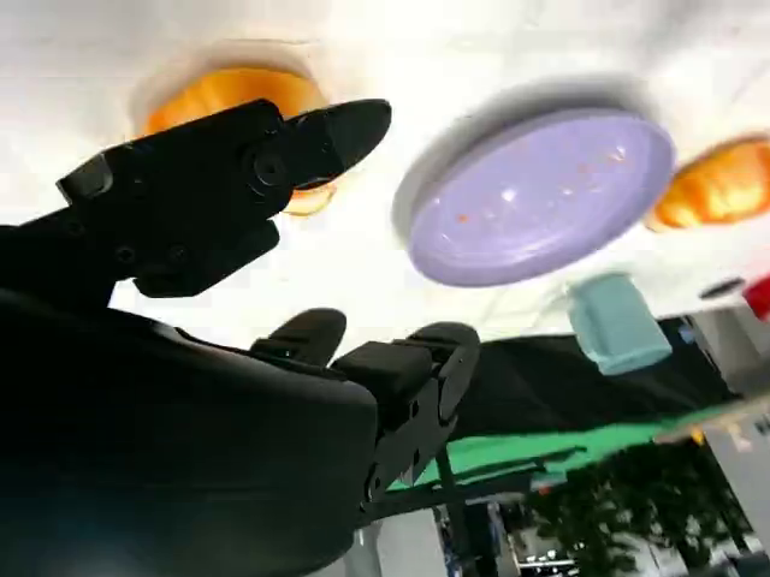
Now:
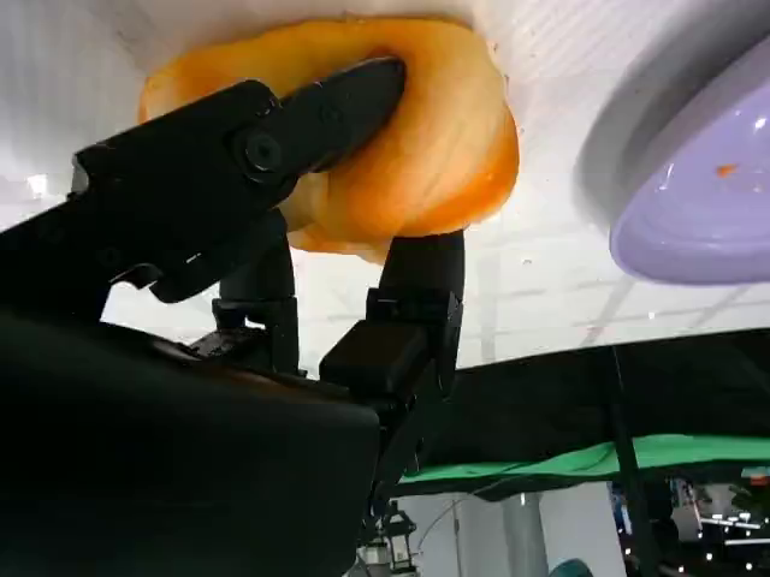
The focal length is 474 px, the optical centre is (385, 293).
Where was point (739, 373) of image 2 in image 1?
[515, 385]
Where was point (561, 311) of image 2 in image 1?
[389, 316]
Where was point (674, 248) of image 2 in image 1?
[445, 261]
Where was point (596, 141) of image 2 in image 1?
[401, 198]
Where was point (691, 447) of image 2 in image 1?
[489, 447]
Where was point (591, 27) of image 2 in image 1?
[395, 147]
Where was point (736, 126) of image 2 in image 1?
[462, 197]
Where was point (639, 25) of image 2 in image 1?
[414, 149]
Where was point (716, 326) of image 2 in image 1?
[487, 334]
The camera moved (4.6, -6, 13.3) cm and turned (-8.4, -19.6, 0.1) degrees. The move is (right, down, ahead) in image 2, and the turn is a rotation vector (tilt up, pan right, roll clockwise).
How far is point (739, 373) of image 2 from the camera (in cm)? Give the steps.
Same point in image 1: (515, 385)
Lens distortion: small
Corrected for the turn = (515, 385) rotated by (8.4, 19.6, -0.1) degrees = (712, 323)
Shift in y = 323 - 373 = -50 px
Pixels from centre = 323 - 293 = 30 px
Depth = (focal length * move down - pixels from centre * move ahead) / shift = (474 * (-6) - 30 * 13.3) / (-50) = (-2844 - 399) / (-50) = -3243 / (-50) = 64.9 cm
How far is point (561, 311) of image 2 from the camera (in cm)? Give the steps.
Same point in image 1: (389, 316)
Lens distortion: small
Corrected for the turn = (389, 316) rotated by (8.4, 19.6, -0.1) degrees = (559, 245)
Shift in y = 245 - 311 = -66 px
Pixels from centre = 245 - 293 = -48 px
Depth = (focal length * move down - pixels from centre * move ahead) / shift = (474 * (-6) - (-48) * 13.3) / (-66) = (-2844 - (-638.4)) / (-66) = -2205.6 / (-66) = 33.4 cm
